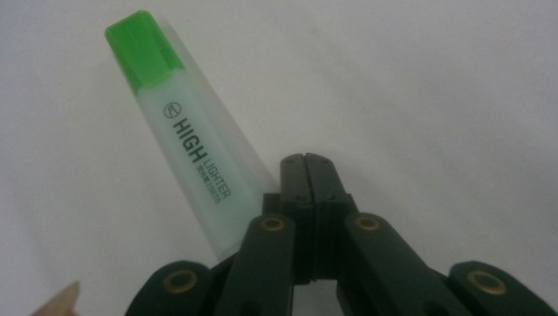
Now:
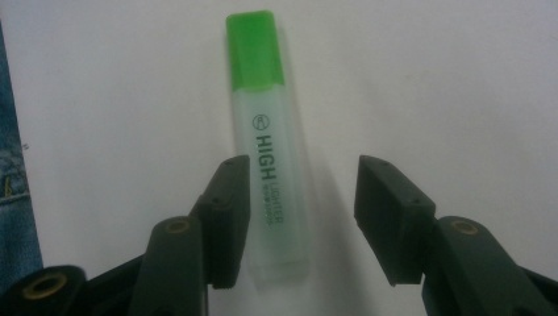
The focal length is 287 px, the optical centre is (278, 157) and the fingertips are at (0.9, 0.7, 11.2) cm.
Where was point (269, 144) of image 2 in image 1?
[188, 126]
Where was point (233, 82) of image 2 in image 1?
[132, 86]
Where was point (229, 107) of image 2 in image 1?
[141, 111]
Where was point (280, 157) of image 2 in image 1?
[203, 137]
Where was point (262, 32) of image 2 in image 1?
[142, 30]
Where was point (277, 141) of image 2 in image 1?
[196, 120]
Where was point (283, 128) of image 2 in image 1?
[198, 106]
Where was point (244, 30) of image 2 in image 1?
[122, 35]
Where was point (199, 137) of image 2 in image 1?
[119, 148]
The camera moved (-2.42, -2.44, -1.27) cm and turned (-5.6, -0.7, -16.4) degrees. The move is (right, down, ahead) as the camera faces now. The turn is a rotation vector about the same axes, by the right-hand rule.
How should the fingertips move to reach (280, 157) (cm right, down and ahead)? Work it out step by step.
Same point in image 1: (203, 137)
Lens distortion: small
Without the rotation = (203, 137) rotated by (5.6, 0.7, 16.4) degrees = (218, 89)
Parallax in y = 89 - 157 = -68 px
Pixels from centre = 89 - 157 = -68 px
Depth = (focal length * move down - pixels from centre * move ahead) / parallax = (287 * (-2.44) - (-68) * (-1.27)) / (-68) = (-700.28 - 86.36) / (-68) = -786.64 / (-68) = 11.6 cm
Right of the camera = (x - centre x) * depth / focal length = (280 - 278) * 11.6 / 287 = 0.1 cm
Down from the camera = (y - centre y) * depth / focal length = (157 - 157) * 11.6 / 287 = 0.0 cm
From the fingertips = (right, down, depth) - fingertips = (0.1, 0.0, 11.6) - (0.9, 0.7, 11.2) = (-0.8, -0.7, 0.4) cm
Would closing now pinch that exact spot? maybe
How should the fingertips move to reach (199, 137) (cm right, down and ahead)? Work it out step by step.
Same point in image 1: (119, 148)
Lens distortion: small
Without the rotation = (119, 148) rotated by (5.6, 0.7, 16.4) degrees = (134, 76)
Parallax in x = 134 - 199 = -65 px
Pixels from centre = 134 - 278 = -144 px
Depth = (focal length * move right - pixels from centre * move ahead) / parallax = (287 * (-2.42) - (-144) * (-1.27)) / (-65) = (-694.54 - 182.88) / (-65) = -877.42 / (-65) = 13.5 cm
Right of the camera = (x - centre x) * depth / focal length = (199 - 278) * 13.5 / 287 = -3.7 cm
Down from the camera = (y - centre y) * depth / focal length = (137 - 157) * 13.5 / 287 = -0.9 cm
From the fingertips = (right, down, depth) - fingertips = (-3.7, -0.9, 13.5) - (0.9, 0.7, 11.2) = (-4.6, -1.6, 2.3) cm
Would closing now pinch that exact spot? no
